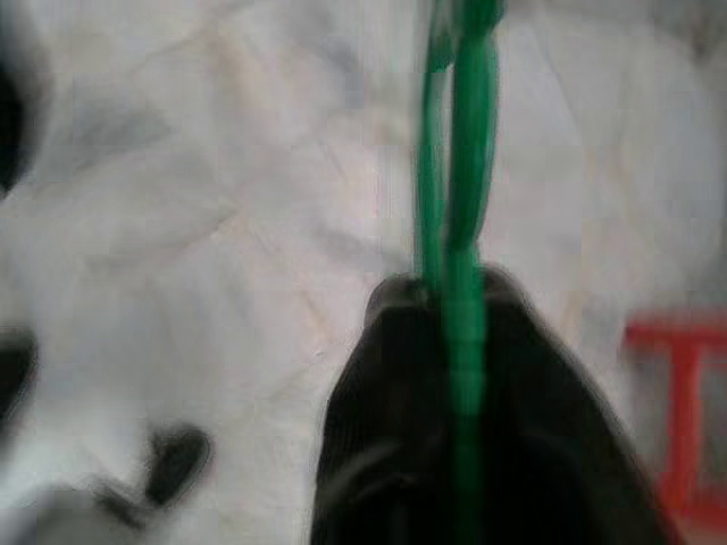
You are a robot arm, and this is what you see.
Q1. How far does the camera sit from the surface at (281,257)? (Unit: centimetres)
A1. 75.4 centimetres

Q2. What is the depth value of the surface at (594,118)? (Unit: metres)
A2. 0.882 metres

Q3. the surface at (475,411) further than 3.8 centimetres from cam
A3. yep

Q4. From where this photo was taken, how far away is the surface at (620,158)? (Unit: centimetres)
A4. 88.0 centimetres

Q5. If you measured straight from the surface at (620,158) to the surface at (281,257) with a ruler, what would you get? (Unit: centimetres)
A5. 67.1 centimetres

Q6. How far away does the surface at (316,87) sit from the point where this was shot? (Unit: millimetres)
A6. 832 millimetres

